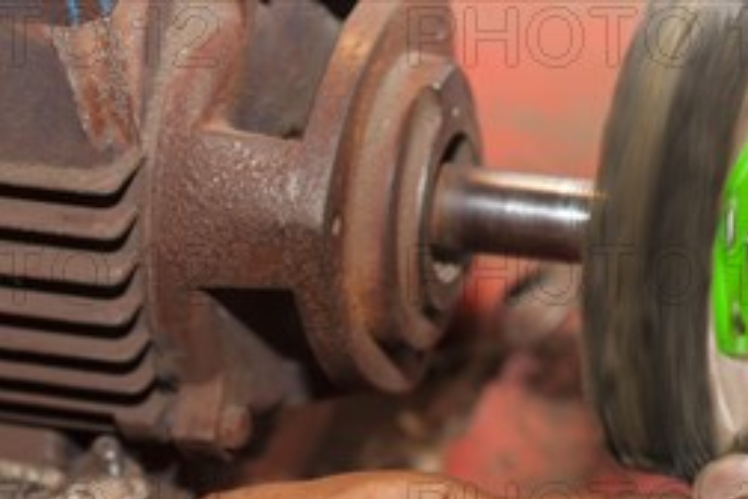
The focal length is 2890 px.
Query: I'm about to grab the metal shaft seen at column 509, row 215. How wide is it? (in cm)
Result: Roughly 2.2 cm.
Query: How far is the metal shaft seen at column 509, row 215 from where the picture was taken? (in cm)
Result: Roughly 80.0 cm.
